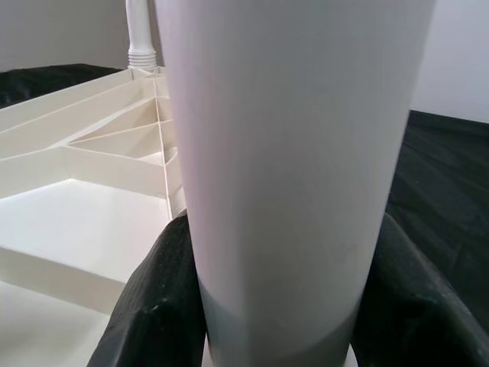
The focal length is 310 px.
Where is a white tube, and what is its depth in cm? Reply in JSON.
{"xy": [141, 53], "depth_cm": 49.1}
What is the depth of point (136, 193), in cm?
25.5
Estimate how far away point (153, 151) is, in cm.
34.2
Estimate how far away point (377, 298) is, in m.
0.058
